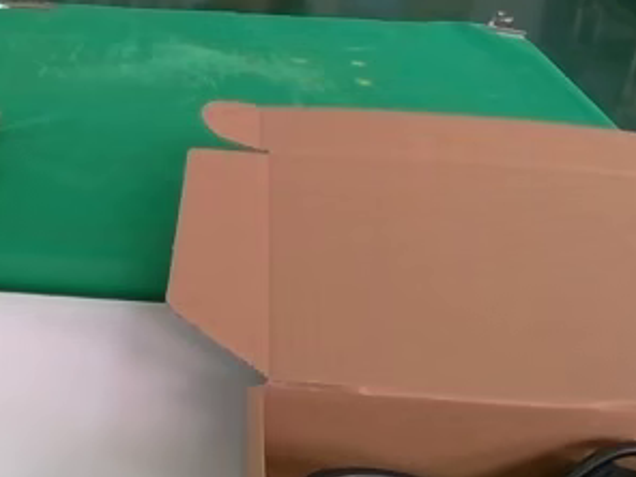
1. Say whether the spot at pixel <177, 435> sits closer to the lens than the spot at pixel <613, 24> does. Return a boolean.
true
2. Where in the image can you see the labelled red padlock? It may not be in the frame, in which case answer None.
None
